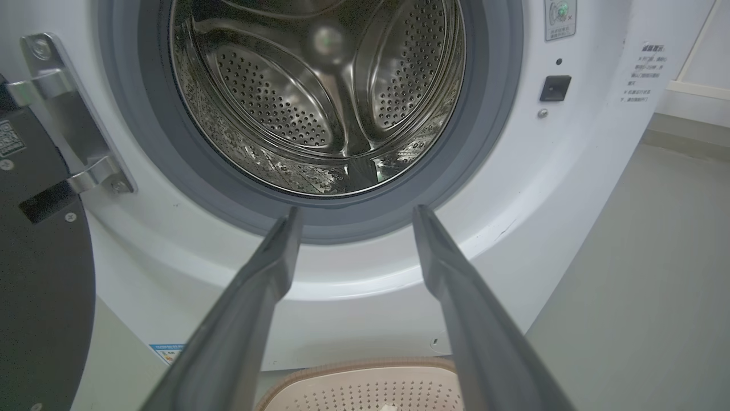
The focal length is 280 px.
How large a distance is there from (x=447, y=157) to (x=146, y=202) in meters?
0.32

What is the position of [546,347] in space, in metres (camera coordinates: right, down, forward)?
(0.352, 0.286, 0.527)

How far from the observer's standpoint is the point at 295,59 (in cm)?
64.1

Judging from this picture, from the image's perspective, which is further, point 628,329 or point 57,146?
point 628,329

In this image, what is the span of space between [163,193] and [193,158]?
47 mm

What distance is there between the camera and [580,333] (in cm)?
54.8

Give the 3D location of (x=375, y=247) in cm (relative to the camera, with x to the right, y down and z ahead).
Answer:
(1.5, 6.1, 35.2)

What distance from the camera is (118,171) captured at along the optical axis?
0.859 feet

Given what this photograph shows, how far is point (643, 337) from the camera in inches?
20.71

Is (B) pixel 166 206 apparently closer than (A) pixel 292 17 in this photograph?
Yes

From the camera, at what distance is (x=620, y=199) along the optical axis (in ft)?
2.89

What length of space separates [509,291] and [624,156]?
0.718 ft

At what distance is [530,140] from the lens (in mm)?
275

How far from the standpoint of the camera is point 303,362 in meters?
0.47

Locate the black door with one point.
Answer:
[40, 286]

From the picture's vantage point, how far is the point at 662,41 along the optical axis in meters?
0.21

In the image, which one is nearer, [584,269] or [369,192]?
[369,192]

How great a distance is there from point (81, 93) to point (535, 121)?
0.40 meters
